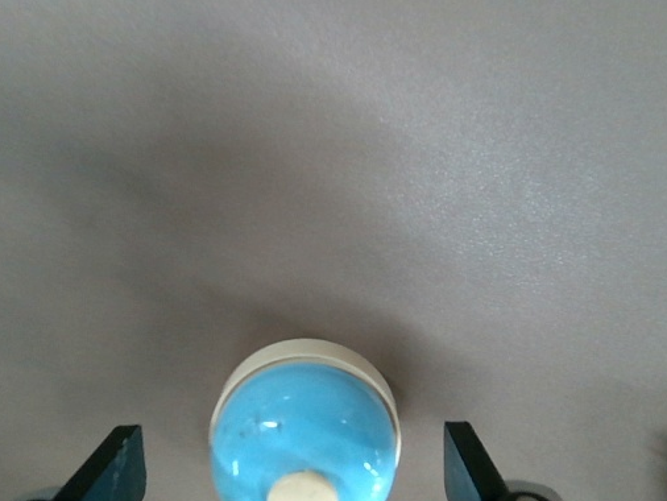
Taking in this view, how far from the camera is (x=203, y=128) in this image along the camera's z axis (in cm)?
15.9

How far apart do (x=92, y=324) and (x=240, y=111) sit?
0.087 m

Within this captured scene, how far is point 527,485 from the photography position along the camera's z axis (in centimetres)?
16.8

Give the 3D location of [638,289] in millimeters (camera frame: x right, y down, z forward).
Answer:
(101, 13, 169)

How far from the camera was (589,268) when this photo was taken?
16.8cm

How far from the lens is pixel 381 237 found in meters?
0.165

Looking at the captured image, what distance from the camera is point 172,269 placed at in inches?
6.56

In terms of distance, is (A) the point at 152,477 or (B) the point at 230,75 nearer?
(B) the point at 230,75

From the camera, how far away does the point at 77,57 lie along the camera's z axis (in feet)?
0.507

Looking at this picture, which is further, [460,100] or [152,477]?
[152,477]

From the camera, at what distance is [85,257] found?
0.543ft

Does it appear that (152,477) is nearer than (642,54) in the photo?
No

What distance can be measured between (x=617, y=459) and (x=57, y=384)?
0.197 metres

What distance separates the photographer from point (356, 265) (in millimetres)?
167

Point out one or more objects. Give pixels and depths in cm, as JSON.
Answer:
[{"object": "blue bell", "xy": [306, 443], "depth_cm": 14.2}]

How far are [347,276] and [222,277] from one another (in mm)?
41

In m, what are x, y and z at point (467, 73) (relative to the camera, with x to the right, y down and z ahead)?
(0.041, -0.055, 0.156)

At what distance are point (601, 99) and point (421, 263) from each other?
75 mm
